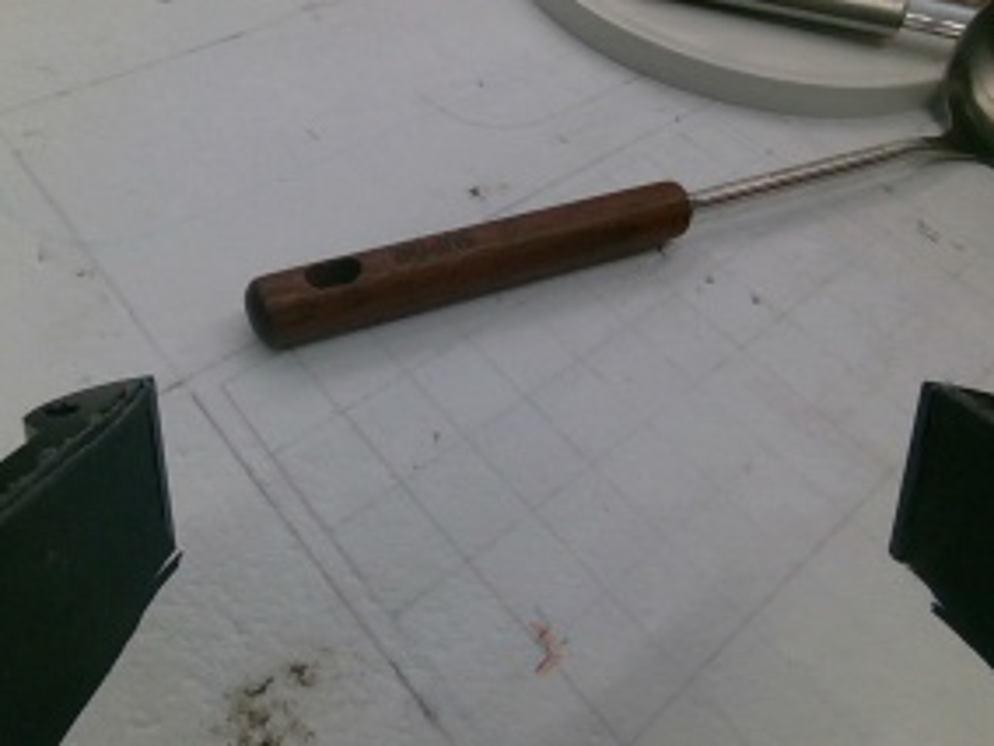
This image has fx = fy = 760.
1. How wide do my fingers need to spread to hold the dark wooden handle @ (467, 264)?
roughly 0.018 meters
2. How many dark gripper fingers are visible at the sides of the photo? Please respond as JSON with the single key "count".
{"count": 2}
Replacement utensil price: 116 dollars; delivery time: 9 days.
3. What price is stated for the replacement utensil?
116 dollars
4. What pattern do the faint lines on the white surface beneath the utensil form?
A grid
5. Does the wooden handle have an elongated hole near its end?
Yes, the wooden handle has an elongated hole near its end.
